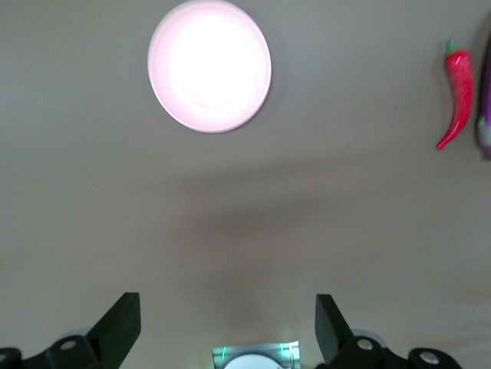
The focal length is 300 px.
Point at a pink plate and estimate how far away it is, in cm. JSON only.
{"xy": [209, 64], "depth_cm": 48.6}
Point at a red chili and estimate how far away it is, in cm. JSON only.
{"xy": [459, 95], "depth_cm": 48.8}
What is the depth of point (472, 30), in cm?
47.5
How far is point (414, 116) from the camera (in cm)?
51.3
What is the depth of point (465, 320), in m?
0.627
